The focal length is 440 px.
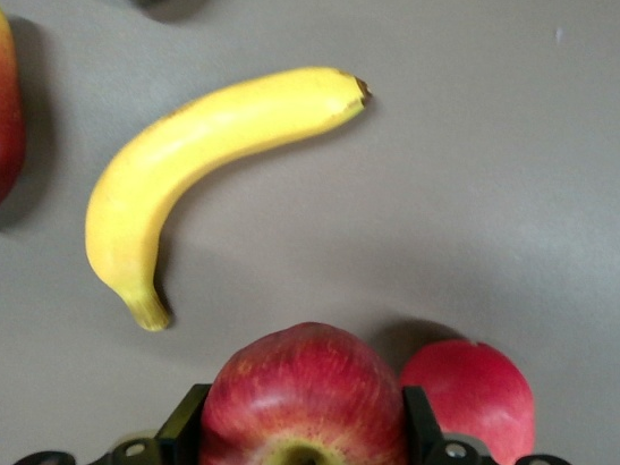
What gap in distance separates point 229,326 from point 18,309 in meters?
0.133

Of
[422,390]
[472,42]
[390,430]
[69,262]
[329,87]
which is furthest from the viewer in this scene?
[69,262]

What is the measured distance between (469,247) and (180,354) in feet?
0.637

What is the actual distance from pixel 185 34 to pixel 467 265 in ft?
0.714

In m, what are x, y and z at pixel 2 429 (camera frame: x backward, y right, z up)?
(-0.291, -0.201, -0.129)

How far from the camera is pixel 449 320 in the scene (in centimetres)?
27.1

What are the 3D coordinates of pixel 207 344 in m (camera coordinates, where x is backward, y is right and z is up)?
(-0.280, -0.064, -0.071)

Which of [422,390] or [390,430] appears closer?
[390,430]

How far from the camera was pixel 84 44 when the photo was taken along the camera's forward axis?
0.873 ft

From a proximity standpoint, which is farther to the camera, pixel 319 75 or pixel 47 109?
pixel 47 109

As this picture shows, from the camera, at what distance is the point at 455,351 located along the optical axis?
0.231 metres

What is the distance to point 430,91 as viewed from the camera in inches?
10.23

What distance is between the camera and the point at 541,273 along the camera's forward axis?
10.47 inches

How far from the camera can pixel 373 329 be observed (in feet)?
0.898

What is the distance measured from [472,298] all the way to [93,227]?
224 mm

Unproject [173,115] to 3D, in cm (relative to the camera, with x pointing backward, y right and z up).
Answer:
(-23.2, -7.0, 6.0)

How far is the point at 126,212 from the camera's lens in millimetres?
238

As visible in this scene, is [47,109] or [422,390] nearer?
[422,390]

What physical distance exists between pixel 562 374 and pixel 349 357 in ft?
0.695

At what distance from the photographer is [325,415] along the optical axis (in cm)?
12.2

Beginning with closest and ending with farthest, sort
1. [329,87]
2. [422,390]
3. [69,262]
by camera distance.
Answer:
[422,390] → [329,87] → [69,262]

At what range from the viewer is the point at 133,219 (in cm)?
24.0

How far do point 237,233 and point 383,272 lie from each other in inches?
3.67
